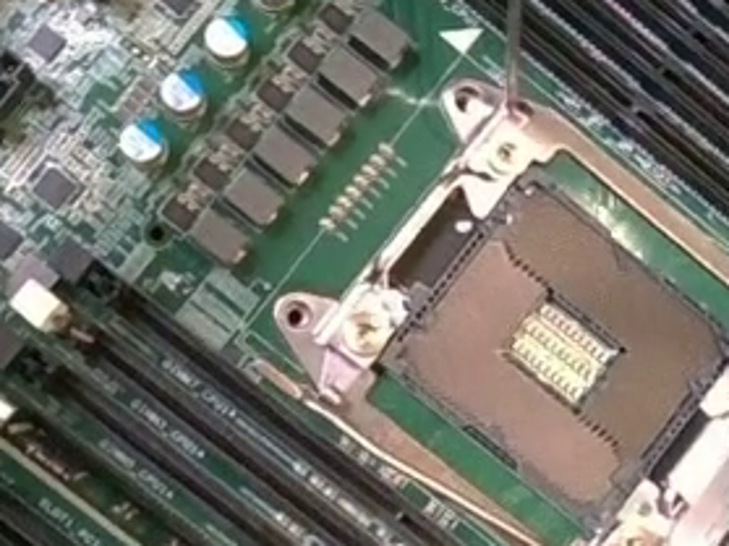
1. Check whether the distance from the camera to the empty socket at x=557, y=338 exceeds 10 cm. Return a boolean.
True
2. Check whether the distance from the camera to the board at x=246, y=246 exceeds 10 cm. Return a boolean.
True
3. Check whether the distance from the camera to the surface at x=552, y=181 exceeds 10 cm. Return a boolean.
True
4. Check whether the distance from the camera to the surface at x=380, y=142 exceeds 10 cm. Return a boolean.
True
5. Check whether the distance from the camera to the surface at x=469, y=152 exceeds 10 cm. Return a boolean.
True
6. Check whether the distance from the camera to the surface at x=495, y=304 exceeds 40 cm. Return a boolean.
False
